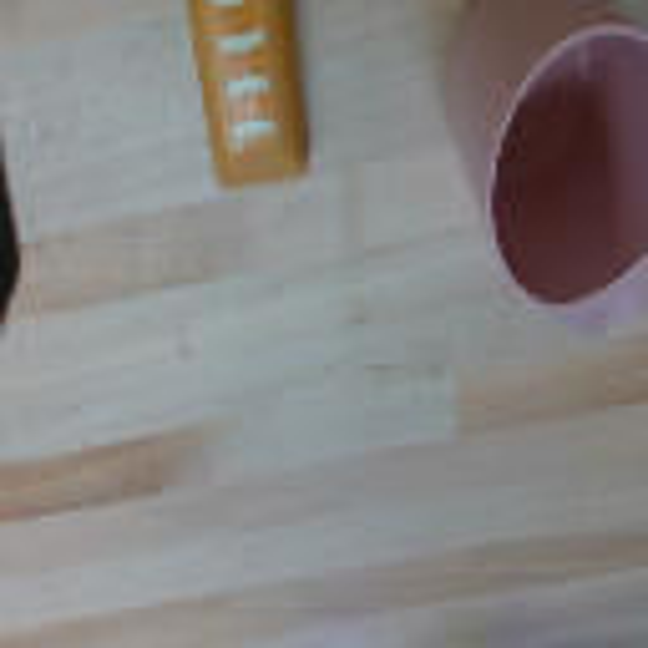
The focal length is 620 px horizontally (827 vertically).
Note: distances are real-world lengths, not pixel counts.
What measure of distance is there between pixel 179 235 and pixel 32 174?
80mm

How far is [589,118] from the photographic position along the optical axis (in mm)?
323

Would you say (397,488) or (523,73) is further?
(397,488)

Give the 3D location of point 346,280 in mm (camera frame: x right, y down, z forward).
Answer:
(13, -18, 364)

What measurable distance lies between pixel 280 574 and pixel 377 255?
19.4 cm

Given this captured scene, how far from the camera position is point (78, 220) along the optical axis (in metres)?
0.35

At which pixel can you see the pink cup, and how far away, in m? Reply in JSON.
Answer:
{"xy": [569, 179], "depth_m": 0.318}

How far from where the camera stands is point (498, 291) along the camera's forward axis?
366 mm

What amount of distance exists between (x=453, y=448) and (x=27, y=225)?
274 mm

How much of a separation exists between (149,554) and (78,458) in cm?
7.3

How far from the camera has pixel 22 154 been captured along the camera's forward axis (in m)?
0.34

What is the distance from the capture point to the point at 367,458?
0.41 meters

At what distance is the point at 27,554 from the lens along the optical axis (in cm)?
43.9

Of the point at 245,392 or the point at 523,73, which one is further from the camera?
the point at 245,392

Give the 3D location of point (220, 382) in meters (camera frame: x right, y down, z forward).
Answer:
(-0.065, 0.028, 0.388)

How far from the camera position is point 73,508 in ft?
1.39

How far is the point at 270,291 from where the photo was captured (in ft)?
1.20
